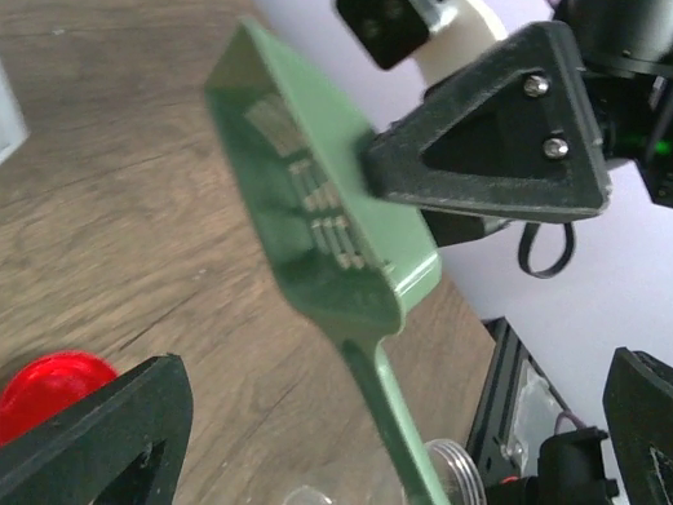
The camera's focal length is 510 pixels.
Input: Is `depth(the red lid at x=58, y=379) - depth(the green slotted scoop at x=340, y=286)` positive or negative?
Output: positive
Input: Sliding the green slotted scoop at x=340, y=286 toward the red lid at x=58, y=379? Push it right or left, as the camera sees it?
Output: left
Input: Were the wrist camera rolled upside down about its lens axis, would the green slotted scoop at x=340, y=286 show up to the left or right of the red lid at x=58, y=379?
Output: left
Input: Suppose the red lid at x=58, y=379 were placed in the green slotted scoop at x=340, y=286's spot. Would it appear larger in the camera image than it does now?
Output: yes
